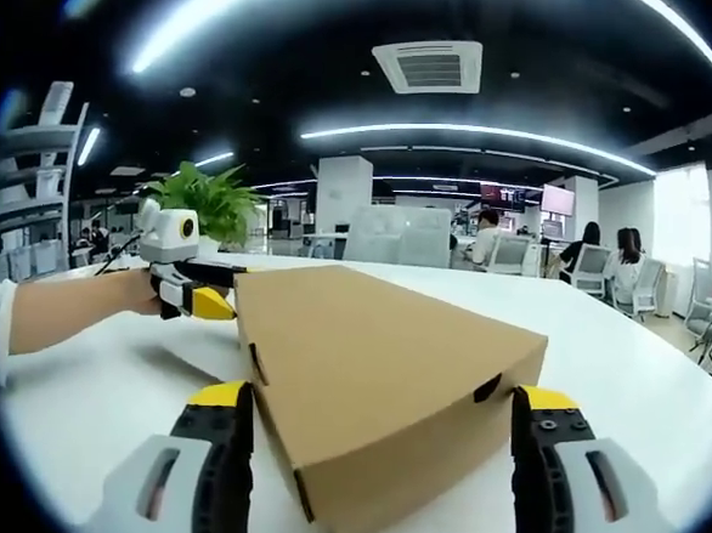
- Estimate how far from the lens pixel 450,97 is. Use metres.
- Roughly 2.459 metres from the viewpoint.
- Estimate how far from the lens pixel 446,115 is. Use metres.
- Roughly 2.950 metres from the viewpoint.
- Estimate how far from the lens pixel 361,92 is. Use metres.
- Roughly 2.579 metres from the viewpoint.
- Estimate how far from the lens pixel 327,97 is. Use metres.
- Roughly 2.720 metres from the viewpoint.
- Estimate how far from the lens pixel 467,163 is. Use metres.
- Roughly 4.998 metres from the viewpoint.
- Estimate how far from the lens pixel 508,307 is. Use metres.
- Roughly 0.466 metres from the viewpoint.
